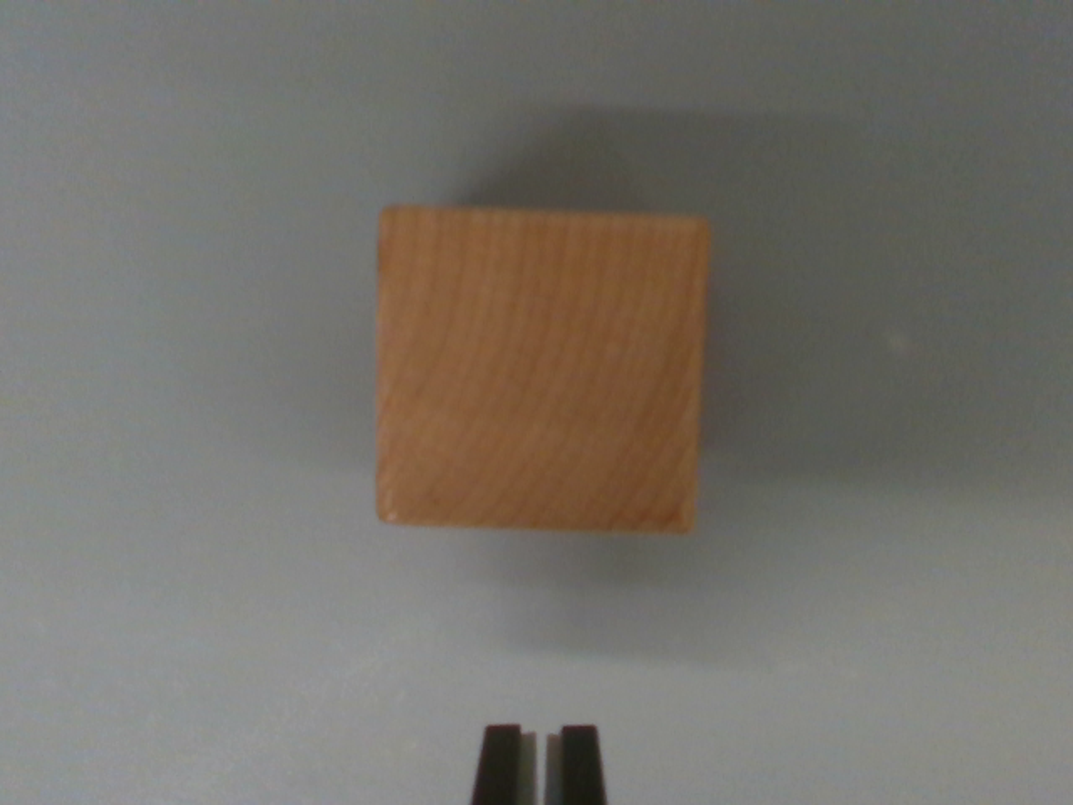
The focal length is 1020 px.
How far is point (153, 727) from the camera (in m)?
0.19
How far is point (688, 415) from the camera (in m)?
0.14
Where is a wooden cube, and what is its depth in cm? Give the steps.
Pixel: (542, 334)
Edges: (378, 363), (701, 375)
Size in pixels = sqrt((701 - 378)^2 + (375 - 363)^2) = 323 px
Real size ≈ 4.3 cm
Depth = focal length * real size / size in pixels = 1020 * 4.3 / 323 = 13.6 cm
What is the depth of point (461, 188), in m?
0.18
